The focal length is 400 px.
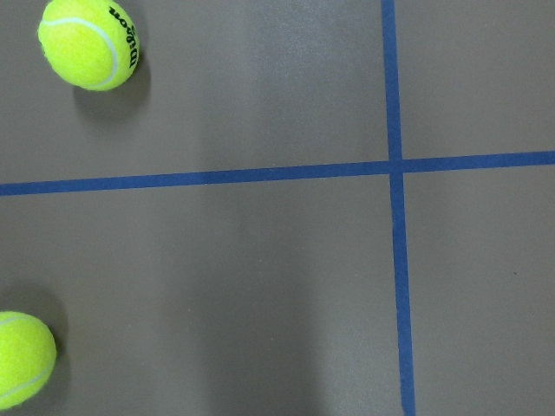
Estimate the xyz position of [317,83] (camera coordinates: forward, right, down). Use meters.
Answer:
(0.316, 0.032, -0.097)

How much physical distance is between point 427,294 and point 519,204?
96 mm

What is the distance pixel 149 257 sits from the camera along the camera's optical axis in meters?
0.33

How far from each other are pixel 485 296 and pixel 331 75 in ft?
0.68

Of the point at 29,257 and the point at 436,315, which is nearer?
the point at 436,315

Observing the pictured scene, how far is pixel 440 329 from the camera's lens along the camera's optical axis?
0.30 meters

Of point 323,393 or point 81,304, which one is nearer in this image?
point 323,393

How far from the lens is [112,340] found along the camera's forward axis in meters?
0.33

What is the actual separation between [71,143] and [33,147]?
0.113ft

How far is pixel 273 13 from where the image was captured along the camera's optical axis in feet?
1.05

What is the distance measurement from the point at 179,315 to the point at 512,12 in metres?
0.35

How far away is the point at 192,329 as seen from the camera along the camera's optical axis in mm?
322

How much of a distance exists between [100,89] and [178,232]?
125 millimetres

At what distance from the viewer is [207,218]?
32.3cm

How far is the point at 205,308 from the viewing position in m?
0.32

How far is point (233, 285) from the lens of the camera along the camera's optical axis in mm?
320

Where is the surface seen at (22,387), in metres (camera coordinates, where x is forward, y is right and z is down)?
(0.282, -0.180, 0.129)

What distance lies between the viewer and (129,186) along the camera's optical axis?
0.33m

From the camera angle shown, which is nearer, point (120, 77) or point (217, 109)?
point (120, 77)

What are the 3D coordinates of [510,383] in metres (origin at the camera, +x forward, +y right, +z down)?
(0.298, 0.174, 0.133)

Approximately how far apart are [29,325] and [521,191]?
38.2cm
